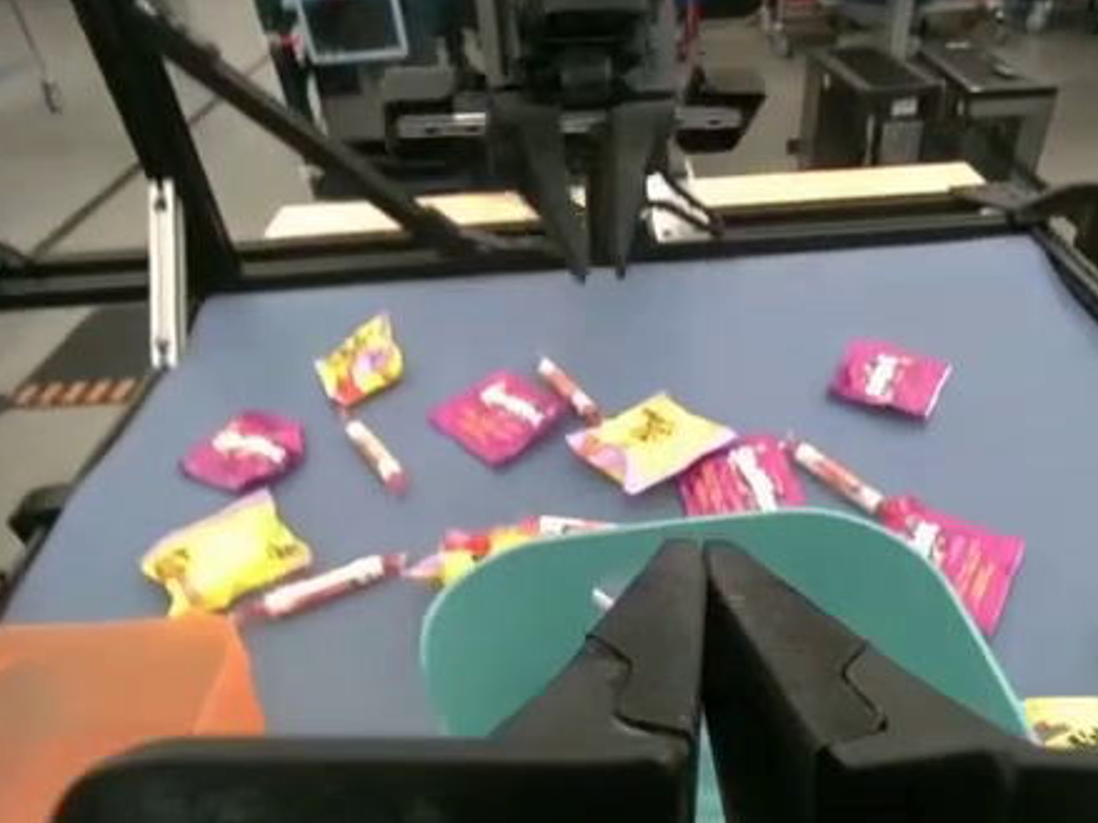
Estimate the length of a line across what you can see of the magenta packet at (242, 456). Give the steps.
Real size ≈ 6.8 cm
Edge pixels: (206, 482), (295, 421)
Size in pixels = √((295 - 206)² + (482 - 421)²) = 108 px
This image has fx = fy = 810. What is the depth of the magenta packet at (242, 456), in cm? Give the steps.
Distance = focal length · real size / size in pixels = 810 · 6.8 / 108 = 51.0 cm
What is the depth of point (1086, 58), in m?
3.783
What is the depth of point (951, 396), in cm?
55.4
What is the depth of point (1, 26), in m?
4.384
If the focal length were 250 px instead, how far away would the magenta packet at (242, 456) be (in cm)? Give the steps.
Distance = focal length · real size / size in pixels = 250 · 6.8 / 108 = 15.7 cm
